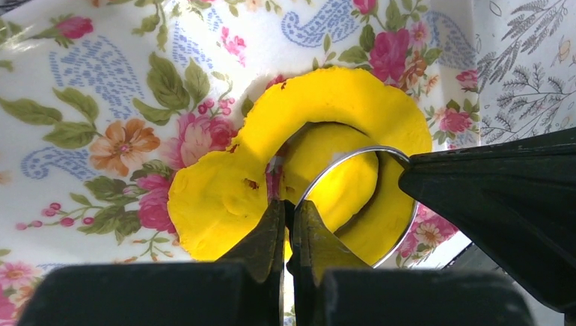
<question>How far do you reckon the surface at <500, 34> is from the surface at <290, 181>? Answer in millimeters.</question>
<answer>148 mm</answer>
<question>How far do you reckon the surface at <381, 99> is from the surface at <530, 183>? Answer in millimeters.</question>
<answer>70 mm</answer>
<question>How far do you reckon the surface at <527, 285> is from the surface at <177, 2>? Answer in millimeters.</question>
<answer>169 mm</answer>
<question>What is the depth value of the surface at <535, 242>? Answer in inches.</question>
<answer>4.6 in</answer>
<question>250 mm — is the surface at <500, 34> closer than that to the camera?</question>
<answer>yep</answer>
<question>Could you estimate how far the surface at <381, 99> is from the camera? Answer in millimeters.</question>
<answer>151 mm</answer>
